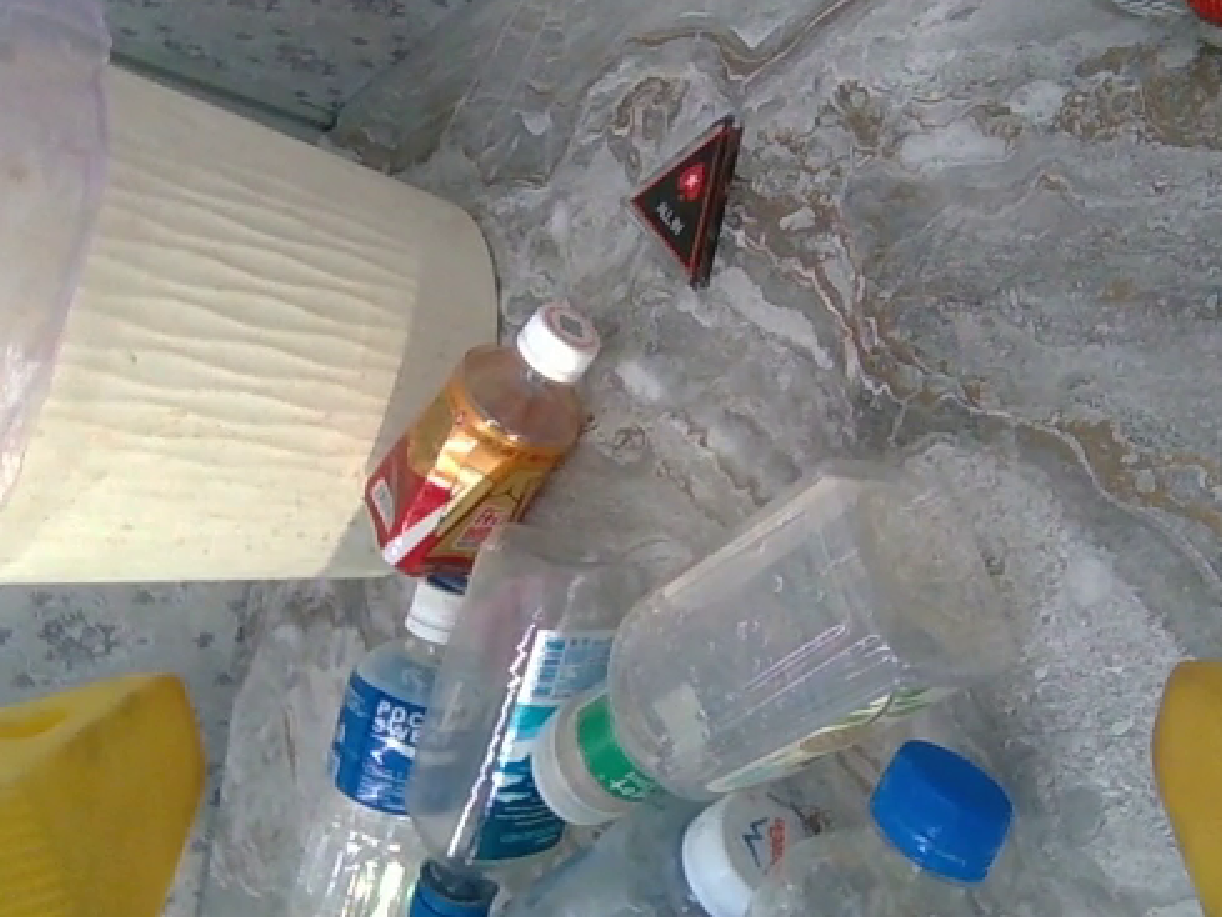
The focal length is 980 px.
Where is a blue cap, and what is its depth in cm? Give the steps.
Location: (940, 808)
Edges: (912, 861), (971, 762)
Size in pixels = sqrt((971 - 912)**2 + (861 - 762)**2) = 115 px
Physical size ~ 2.8 cm
Depth = focal length * physical size / size in pixels = 980 * 2.8 / 115 = 23.9 cm
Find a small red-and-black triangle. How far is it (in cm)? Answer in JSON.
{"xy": [678, 203], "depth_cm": 39.1}
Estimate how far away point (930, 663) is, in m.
0.227
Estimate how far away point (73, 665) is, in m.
0.665
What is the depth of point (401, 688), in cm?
39.4
